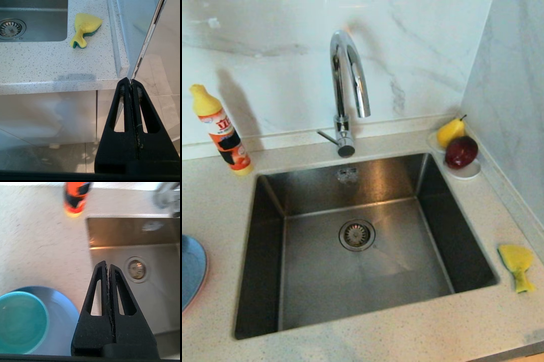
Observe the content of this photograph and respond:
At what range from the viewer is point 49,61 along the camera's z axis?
32.5 centimetres

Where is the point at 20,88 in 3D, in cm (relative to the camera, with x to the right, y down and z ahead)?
(-12.3, -0.2, 31.3)

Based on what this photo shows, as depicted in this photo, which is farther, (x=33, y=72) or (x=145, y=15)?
(x=33, y=72)

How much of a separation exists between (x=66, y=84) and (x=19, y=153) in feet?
3.163

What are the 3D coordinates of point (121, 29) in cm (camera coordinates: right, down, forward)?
(6.1, -11.8, 30.5)

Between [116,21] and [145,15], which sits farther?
[116,21]

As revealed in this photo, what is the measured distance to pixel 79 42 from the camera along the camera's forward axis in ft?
1.060

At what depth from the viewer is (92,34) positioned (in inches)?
13.93

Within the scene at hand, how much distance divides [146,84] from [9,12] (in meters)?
0.743

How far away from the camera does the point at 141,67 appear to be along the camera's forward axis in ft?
0.771

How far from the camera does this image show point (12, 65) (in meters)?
0.322

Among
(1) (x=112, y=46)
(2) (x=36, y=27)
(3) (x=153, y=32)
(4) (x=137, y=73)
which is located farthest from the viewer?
(2) (x=36, y=27)

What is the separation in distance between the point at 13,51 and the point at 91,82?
6.52 inches

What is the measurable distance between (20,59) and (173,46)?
0.273m

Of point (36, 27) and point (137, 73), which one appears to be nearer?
point (137, 73)

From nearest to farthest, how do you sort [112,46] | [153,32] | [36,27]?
1. [153,32]
2. [112,46]
3. [36,27]

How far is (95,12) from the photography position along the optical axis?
387 millimetres

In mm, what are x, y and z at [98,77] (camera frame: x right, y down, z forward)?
(18, -24, 306)

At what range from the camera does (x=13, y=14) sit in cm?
76.1

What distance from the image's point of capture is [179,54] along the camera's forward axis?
20.7cm

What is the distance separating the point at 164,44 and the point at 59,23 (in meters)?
0.606

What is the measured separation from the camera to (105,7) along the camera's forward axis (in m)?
0.397

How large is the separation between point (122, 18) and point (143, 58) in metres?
0.132
